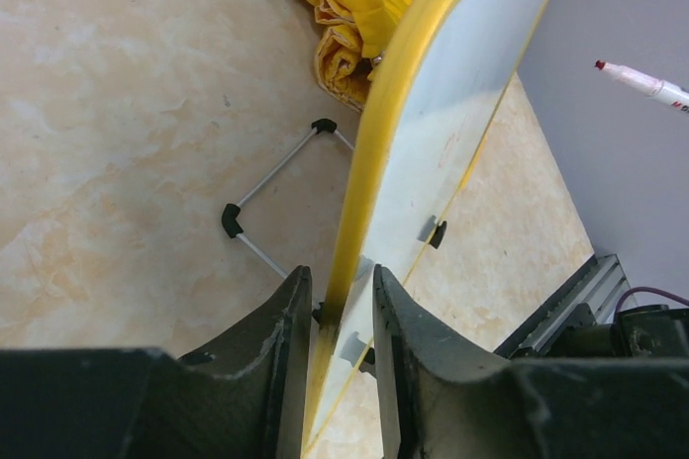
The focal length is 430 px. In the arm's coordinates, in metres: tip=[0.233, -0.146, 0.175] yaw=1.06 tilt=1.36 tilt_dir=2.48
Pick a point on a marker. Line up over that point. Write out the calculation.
Marker: pixel (665, 92)
Where the gripper would land: (341, 276)
Error right in the image ≈ 0.141 m
Error up in the image ≈ 0.101 m
Image right, in the arm's axes = (cos(yaw), sin(yaw)) = (cos(1.06), sin(1.06)) = (0.489, 0.872)
Image up, in the arm's axes = (-sin(yaw), cos(yaw)) = (-0.872, 0.489)
Move = error right * image right + error up * image up = 0.141 * (0.489, 0.872) + 0.101 * (-0.872, 0.489) = (-0.019, 0.172) m
Goal = tip + move = (0.233, -0.146) + (-0.019, 0.172) = (0.214, 0.026) m
Length of the move = sqrt((-0.019)^2 + 0.172^2) = 0.173 m
Lined up before the move (within 0.02 m)? 0.173 >= 0.02, so no
